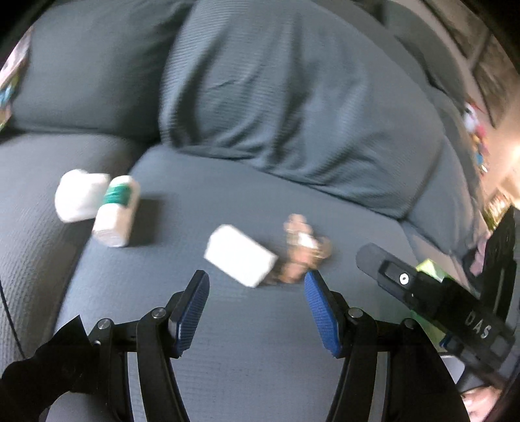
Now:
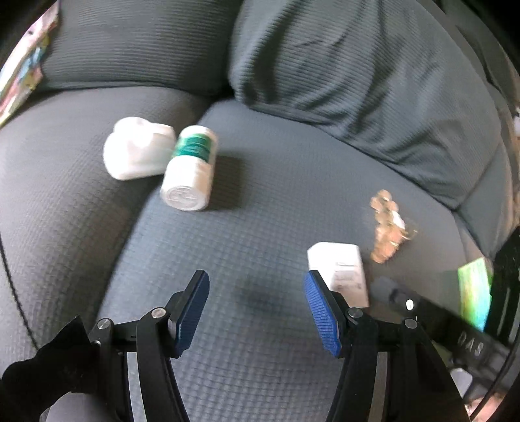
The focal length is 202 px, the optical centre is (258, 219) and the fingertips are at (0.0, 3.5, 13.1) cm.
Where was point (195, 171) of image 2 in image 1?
[116, 216]
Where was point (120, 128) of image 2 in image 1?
[66, 180]
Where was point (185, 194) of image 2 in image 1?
[110, 234]
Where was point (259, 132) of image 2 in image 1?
[181, 174]
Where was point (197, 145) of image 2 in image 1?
[119, 193]
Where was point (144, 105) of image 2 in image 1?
[88, 154]
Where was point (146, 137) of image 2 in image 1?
[85, 187]
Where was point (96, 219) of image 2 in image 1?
[51, 253]
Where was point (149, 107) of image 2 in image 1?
[91, 156]
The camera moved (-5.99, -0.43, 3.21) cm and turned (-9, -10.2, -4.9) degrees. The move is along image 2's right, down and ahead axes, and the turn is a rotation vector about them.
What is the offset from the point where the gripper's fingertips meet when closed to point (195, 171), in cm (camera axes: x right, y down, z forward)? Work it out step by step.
Match in image 1: (116, 216)
Lens distortion: too large to triangulate
Depth ~ 16.0 cm
Right of the camera ~ -5.3 cm
Down from the camera ~ -4.1 cm
Offset = (right, down, depth) - fingertips = (-5.3, -4.1, 16.0) - (0.0, 3.5, 13.1) = (-5.3, -7.6, 2.9) cm
Between the fingers? no
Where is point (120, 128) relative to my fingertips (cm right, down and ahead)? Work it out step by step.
Match in image 1: (66, 180)
Lens distortion: too large to triangulate
Depth ~ 15.4 cm
Right of the camera ~ -14.0 cm
Down from the camera ~ -9.3 cm
Offset = (right, down, depth) - fingertips = (-14.0, -9.3, 15.4) - (0.0, 3.5, 13.1) = (-14.0, -12.8, 2.3) cm
Between the fingers? no
